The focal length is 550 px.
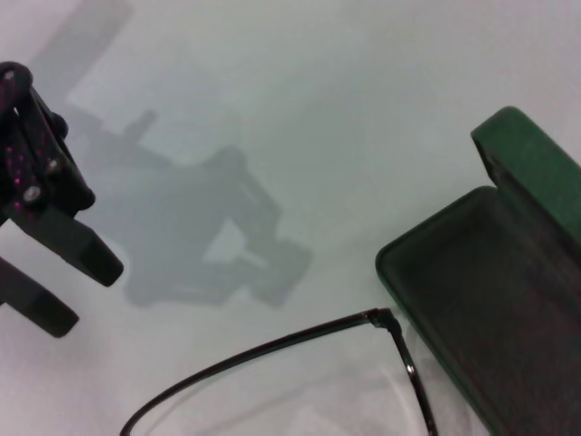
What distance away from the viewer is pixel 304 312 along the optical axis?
0.24 m

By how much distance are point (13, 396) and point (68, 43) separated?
0.20 metres

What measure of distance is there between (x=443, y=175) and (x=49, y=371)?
0.676 feet

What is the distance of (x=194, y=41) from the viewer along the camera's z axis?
31.0cm

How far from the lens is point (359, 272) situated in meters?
0.25

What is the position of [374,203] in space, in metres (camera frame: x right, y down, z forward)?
(0.036, -0.008, 0.256)

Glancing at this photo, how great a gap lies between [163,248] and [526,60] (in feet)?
0.64

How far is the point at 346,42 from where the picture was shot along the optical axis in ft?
0.95

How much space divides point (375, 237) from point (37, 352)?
6.71 inches

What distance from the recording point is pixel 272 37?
0.30 m

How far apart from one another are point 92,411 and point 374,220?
0.15 metres

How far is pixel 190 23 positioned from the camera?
315 mm

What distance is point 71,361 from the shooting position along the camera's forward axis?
0.859ft

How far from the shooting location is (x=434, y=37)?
280 mm

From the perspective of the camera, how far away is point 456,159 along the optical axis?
0.835 ft

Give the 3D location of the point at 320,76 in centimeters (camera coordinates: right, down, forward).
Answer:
(1.3, -7.4, 28.6)

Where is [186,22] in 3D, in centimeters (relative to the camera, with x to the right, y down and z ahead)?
(-6.3, -11.2, 31.6)

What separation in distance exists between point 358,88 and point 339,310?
4.45 inches
